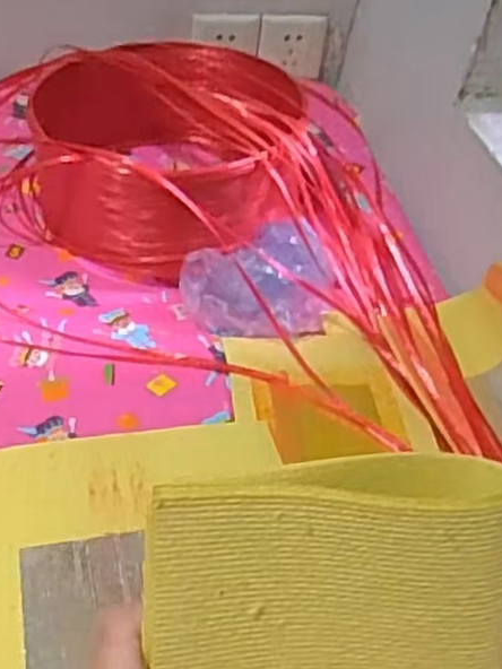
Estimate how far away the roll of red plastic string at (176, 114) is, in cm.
82.8
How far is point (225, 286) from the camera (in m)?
0.704
